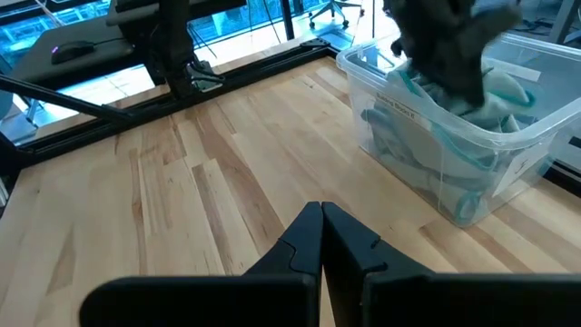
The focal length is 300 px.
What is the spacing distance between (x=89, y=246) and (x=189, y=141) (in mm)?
243

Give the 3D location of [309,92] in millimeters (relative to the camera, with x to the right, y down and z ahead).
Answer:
(27, -157, 641)

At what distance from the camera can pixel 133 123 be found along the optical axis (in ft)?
2.119

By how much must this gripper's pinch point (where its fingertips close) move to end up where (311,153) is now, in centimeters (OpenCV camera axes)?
(1.4, -3.6, 37.8)

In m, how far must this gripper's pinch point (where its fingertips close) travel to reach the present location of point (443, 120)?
0.211

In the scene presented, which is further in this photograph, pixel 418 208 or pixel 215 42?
pixel 215 42

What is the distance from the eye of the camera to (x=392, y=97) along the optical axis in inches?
12.63

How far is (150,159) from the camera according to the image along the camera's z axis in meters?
0.549

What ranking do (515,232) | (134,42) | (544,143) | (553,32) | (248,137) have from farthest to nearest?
(553,32) > (134,42) > (248,137) > (515,232) > (544,143)

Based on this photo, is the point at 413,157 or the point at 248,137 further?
the point at 248,137

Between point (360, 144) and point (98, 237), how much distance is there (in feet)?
1.375

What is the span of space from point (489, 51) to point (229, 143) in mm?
425

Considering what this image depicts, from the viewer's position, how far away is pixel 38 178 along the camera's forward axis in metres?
0.564

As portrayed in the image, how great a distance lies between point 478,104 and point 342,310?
11.77 inches

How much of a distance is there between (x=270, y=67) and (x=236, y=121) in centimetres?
21.0

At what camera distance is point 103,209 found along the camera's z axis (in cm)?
46.8

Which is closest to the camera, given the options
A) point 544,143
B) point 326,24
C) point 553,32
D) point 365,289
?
point 365,289

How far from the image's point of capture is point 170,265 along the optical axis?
371mm

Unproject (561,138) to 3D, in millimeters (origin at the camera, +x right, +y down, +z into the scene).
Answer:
(276, -27, 304)

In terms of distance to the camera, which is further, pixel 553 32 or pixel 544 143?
pixel 553 32

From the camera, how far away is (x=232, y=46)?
10.793 ft

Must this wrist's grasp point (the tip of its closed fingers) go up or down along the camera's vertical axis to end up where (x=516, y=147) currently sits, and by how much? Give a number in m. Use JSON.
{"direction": "up", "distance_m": 0.032}

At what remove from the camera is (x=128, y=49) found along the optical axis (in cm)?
88.6

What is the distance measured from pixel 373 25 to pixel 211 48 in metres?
1.814

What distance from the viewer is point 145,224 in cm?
42.8

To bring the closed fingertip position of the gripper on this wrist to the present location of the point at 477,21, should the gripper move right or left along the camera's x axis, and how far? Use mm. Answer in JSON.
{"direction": "right", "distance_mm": 134}

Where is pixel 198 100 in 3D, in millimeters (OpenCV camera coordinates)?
(-228, -148, 680)
